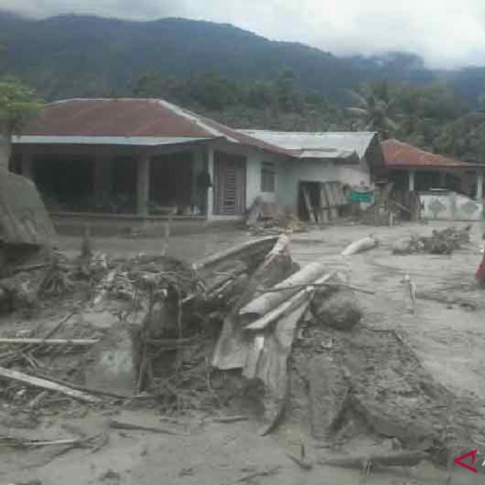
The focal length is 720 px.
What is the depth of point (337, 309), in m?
4.86
